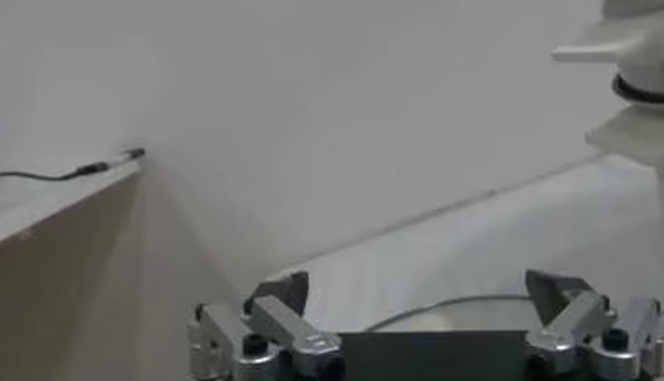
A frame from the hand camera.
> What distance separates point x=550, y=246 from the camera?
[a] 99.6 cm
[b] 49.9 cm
b
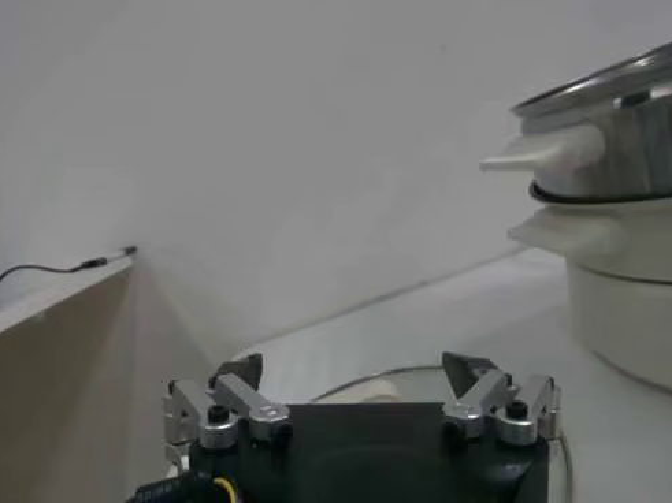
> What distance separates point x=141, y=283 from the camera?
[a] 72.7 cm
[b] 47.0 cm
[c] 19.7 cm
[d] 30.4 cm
a
